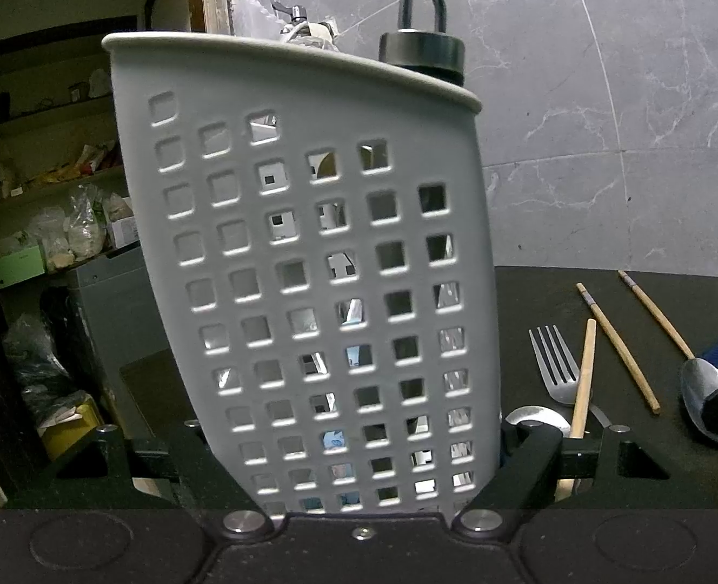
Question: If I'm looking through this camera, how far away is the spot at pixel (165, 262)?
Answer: Estimated at 8.0 cm.

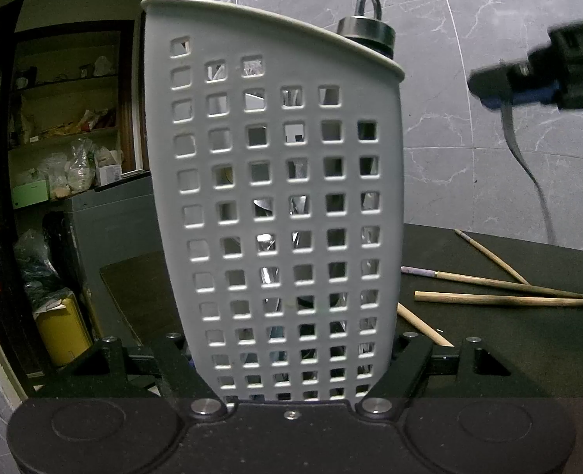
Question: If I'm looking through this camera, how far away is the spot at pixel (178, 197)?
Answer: Estimated at 7.2 cm.

